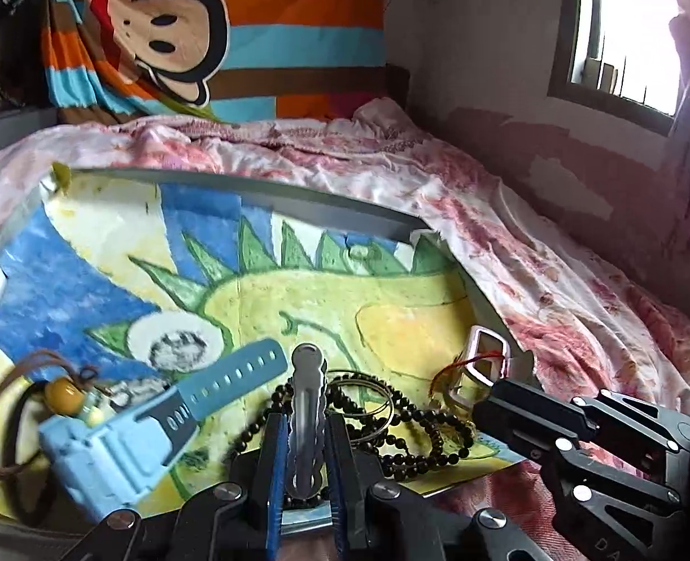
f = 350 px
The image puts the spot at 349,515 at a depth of 2.6 in.
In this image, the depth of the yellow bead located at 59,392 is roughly 3.9 in.
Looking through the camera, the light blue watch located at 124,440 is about 3.0 in away.
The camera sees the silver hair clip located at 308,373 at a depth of 5.0 in.
